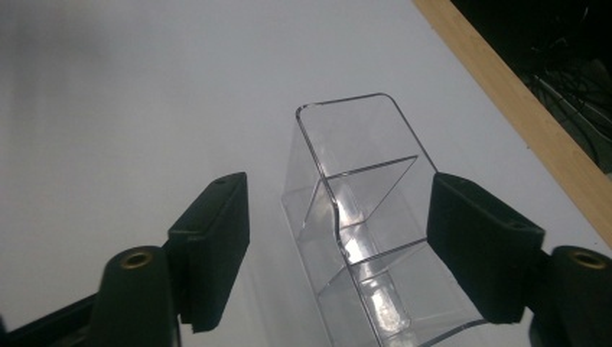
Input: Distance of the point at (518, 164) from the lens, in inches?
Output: 12.6
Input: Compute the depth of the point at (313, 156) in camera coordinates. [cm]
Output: 15.7
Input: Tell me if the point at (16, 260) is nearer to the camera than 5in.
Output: Nope
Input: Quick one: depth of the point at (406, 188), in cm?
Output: 19.0
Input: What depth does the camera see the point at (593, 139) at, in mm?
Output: 1546
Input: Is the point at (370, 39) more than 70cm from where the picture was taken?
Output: Nope
